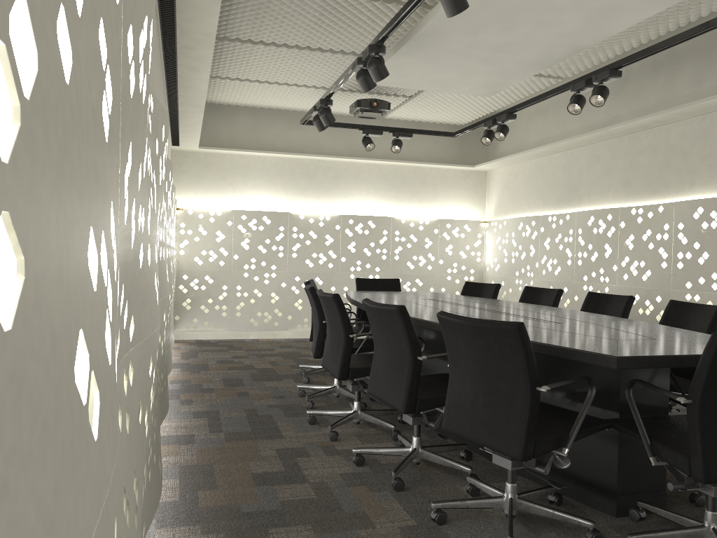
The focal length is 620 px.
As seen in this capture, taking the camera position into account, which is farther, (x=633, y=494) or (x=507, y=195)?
(x=507, y=195)

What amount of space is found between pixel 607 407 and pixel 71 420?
7.58 feet

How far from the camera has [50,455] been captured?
0.33m

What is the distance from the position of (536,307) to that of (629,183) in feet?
6.36

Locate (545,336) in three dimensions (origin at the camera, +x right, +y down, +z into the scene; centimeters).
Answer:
(73, 26, 241)

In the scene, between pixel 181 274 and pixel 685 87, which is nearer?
pixel 685 87

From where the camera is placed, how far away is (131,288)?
1140 millimetres

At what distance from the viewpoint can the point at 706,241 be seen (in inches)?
169

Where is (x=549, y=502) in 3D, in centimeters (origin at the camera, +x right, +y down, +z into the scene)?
(74, 91, 242)

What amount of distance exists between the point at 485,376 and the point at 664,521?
0.91m

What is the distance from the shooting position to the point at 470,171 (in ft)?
24.8

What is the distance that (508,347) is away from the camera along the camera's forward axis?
6.56 ft

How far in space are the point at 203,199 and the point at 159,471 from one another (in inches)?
192

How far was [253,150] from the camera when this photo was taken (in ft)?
21.6

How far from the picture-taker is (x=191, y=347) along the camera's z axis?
20.1 ft

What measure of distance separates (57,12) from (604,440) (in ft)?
7.91

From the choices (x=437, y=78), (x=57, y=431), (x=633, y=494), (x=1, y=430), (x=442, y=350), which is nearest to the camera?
(x=1, y=430)

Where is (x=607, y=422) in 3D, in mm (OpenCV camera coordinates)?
(882, 542, 2201)

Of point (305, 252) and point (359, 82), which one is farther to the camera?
point (305, 252)

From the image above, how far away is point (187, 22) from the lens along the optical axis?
2.90 m

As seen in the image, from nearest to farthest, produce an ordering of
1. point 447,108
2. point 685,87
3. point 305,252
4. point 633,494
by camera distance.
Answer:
point 633,494, point 685,87, point 447,108, point 305,252

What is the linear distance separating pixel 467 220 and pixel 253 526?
567cm

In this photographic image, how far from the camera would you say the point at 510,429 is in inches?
79.7
